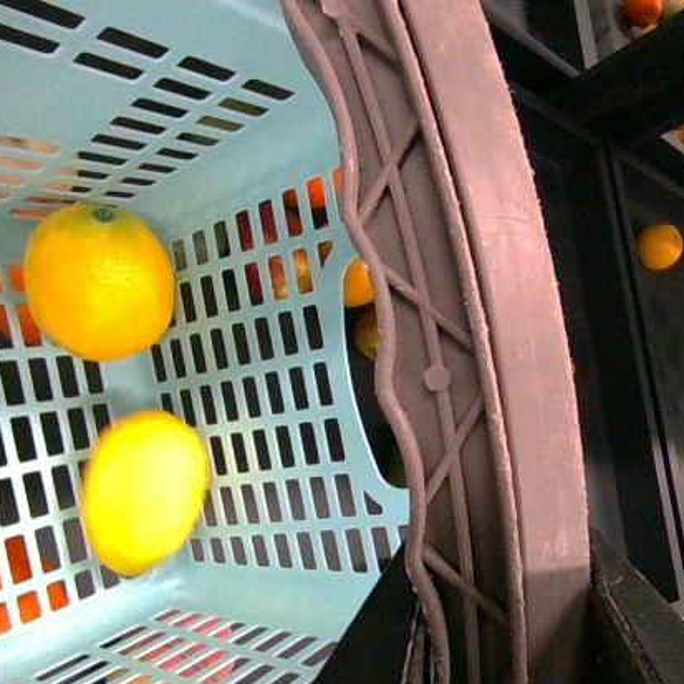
Q1. camera frame: the location of the light-blue basket at (14,100) relative to the lemon at (143,492), as left/right, up/down, forward/back distances? No need to be exact.
A1. left 1 centimetre / up 15 centimetres / back 8 centimetres

Q2. To reach the orange at (98,279) in this image, which way should the grey basket handle go vertically?
A2. up

Q3. Is the lemon narrower than a width of 2 centimetres? Reply YES or NO.
A3. NO

